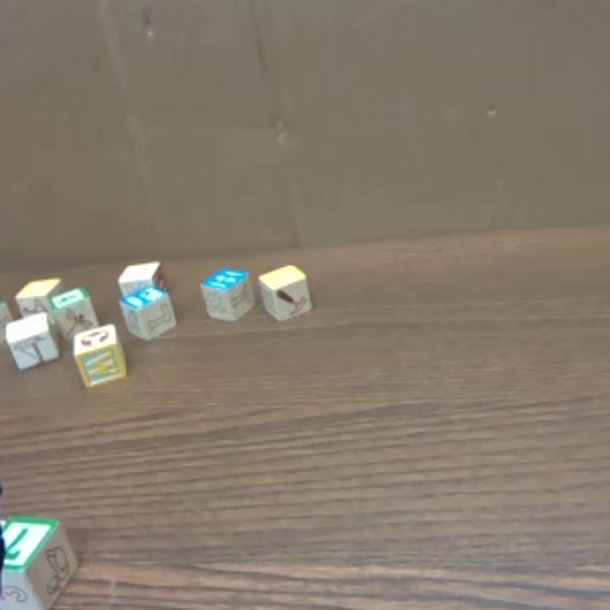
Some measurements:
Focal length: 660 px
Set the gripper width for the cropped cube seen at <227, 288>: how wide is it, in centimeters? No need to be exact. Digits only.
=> 4
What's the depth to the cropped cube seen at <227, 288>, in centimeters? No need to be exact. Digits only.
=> 53
